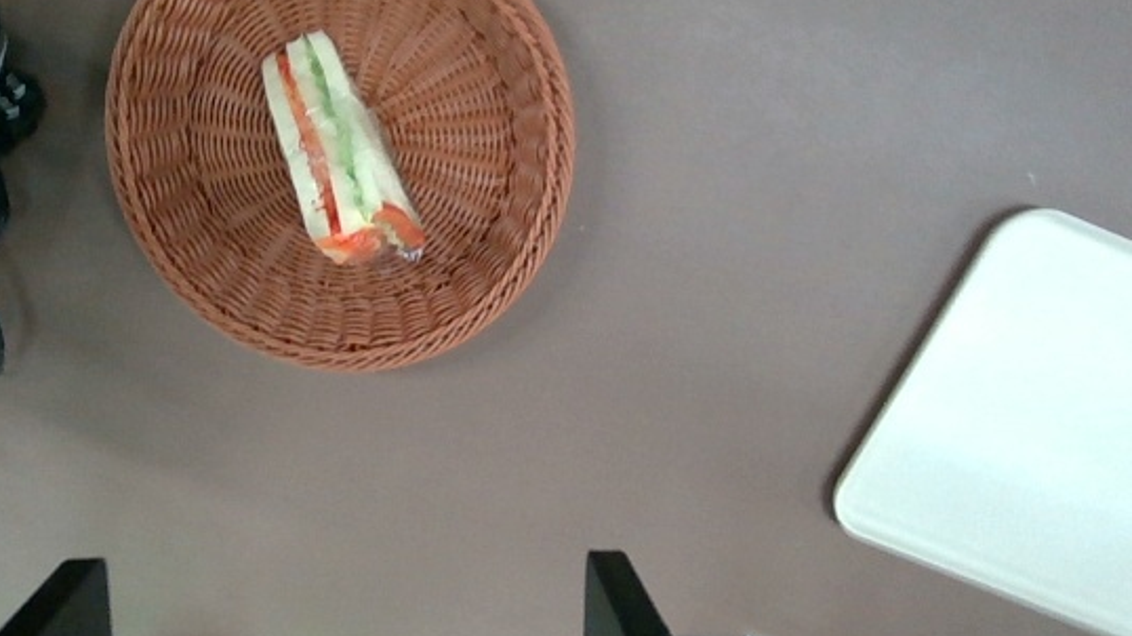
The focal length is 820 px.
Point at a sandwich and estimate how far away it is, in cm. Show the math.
Location: (337, 156)
Edges: (291, 177), (382, 137)
Span in pixels = √((382 - 291)² + (177 - 137)²) = 99 px
Physical span ≈ 5.8 cm
Depth = focal length × physical span / span in pixels = 820 × 5.8 / 99 = 48.0 cm
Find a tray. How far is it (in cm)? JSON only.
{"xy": [1027, 424], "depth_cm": 57.2}
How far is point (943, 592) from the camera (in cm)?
62.0
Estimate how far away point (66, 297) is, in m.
0.608
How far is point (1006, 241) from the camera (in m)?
0.535
